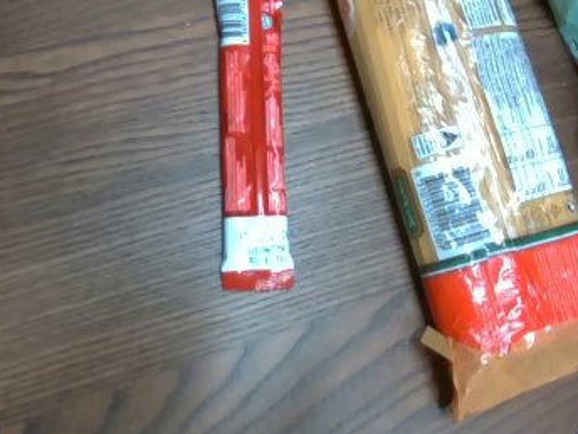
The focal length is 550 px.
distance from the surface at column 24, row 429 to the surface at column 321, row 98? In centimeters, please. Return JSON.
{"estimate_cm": 20.4}
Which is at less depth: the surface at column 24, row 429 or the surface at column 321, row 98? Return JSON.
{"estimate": "surface at column 24, row 429"}
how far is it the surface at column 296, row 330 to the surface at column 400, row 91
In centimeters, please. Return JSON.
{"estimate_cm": 12.1}
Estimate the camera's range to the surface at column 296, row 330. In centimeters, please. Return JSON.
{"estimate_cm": 25.4}
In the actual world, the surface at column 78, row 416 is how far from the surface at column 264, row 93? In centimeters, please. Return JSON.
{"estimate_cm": 16.8}
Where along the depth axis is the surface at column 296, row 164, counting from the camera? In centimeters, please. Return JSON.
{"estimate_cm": 26.7}
